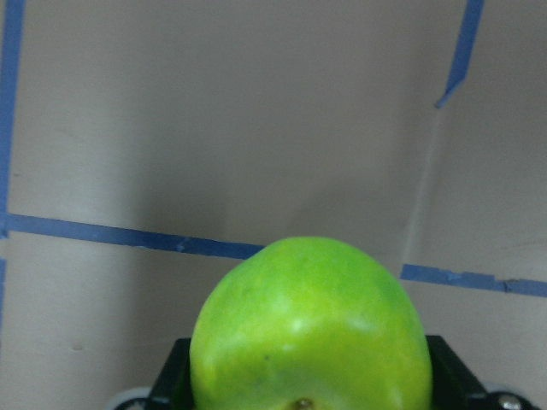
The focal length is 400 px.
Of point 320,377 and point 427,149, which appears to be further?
point 427,149

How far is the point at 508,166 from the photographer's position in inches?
9.21

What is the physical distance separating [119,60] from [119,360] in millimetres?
176

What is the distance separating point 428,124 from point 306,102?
0.235ft

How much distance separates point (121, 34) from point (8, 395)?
227 millimetres

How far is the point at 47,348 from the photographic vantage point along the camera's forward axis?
9.41 inches

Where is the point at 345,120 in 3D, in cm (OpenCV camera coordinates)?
(4.0, -4.9, 22.5)

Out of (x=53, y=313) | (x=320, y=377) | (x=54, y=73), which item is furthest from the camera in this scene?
(x=53, y=313)

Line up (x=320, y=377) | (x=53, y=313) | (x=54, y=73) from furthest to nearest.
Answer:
(x=53, y=313), (x=54, y=73), (x=320, y=377)

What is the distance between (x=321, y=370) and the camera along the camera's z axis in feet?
0.385

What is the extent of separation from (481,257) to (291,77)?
15.8cm

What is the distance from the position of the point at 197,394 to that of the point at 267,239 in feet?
0.378

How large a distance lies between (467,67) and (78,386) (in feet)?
0.980

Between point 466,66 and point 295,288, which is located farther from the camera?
point 466,66

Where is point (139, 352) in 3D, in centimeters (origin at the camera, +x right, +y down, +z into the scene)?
(-8.3, 8.9, 24.2)

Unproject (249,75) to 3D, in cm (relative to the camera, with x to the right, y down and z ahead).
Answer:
(-1.4, -7.2, 21.9)

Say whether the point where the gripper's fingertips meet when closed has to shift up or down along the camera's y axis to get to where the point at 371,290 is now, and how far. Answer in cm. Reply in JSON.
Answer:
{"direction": "up", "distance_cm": 3.1}

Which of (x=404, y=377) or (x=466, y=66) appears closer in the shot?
(x=404, y=377)

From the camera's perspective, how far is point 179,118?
0.724ft

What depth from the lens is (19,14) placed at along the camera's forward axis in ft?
0.682

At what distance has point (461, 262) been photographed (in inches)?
9.53

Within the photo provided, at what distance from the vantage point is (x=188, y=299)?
0.780ft

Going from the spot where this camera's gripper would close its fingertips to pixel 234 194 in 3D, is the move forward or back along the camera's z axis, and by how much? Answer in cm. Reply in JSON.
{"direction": "forward", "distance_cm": 6.8}

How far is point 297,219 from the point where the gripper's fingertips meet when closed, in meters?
0.088

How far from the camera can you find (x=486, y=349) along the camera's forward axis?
0.252 meters

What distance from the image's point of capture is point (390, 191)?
23.3cm

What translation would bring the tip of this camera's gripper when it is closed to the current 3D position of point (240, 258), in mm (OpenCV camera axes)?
(-33, -27, 75)
